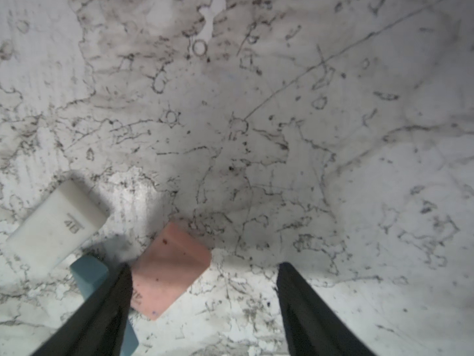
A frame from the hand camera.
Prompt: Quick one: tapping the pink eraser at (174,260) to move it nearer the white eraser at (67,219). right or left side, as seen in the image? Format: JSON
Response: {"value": "right"}

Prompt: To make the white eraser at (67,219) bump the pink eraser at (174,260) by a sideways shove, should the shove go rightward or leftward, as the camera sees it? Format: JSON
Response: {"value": "rightward"}

